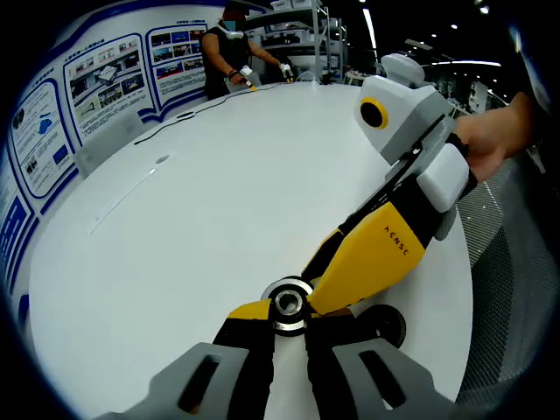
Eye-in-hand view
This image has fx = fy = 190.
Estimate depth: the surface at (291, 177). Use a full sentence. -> The distance between the lens and the surface at (291, 177) is 26.1 centimeters.
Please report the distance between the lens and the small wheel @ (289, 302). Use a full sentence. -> From the lens, the small wheel @ (289, 302) is about 12.6 centimeters away.
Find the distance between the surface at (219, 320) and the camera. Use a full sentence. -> In camera coordinates, the surface at (219, 320) has a depth of 13.0 centimeters.
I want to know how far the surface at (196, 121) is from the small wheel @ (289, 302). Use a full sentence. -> The surface at (196, 121) and the small wheel @ (289, 302) are 72.2 centimeters apart.
